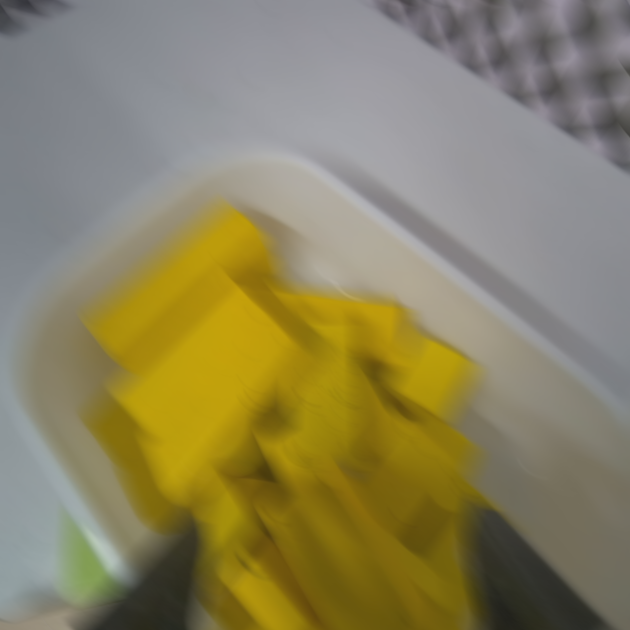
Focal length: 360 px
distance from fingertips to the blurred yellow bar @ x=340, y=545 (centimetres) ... 4
